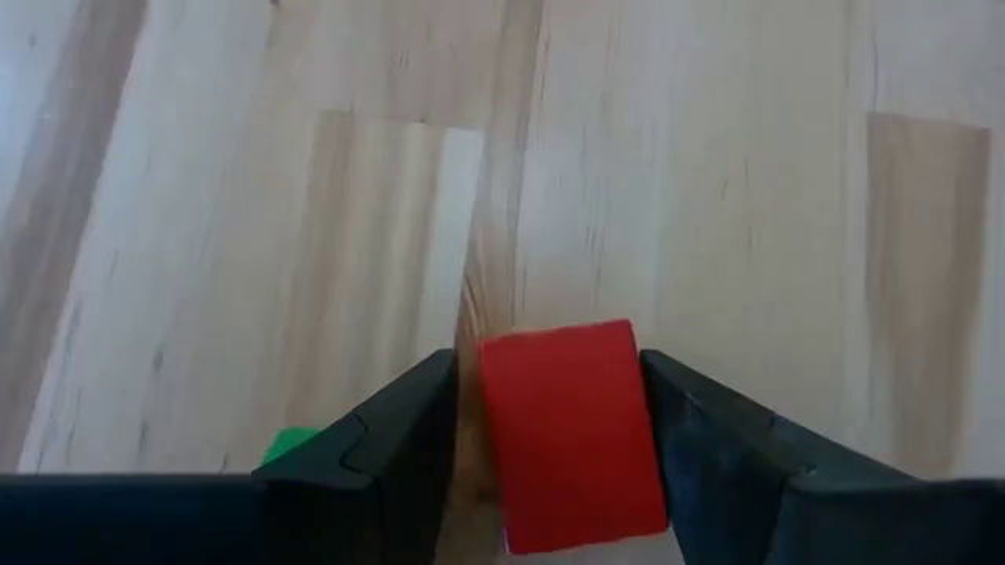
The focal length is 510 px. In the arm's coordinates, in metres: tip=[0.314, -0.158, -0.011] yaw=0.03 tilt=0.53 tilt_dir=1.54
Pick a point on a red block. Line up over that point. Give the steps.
Red block: at (569, 432)
Where the gripper would land: (552, 375)
Gap right in the image ≈ 0.001 m
Gap up in the image ≈ -0.011 m
Image right, in the arm's axes = (cos(yaw), sin(yaw)) = (cos(0.03), sin(0.03)) = (1.000, 0.030)
Image up, in the arm's axes = (-sin(yaw), cos(yaw)) = (-0.030, 1.000)
Move = gap right * image right + gap up * image up = 0.001 * (1.000, 0.030) + (-0.011) * (-0.030, 1.000) = (0.001, -0.011) m
Goal = tip + move = (0.314, -0.158) + (0.001, -0.011) = (0.315, -0.169) m
Distance to move = sqrt(0.001^2 + (-0.011)^2) = 0.011 m
Already lined up (within 0.02 m)? 0.011 < 0.02, so yes
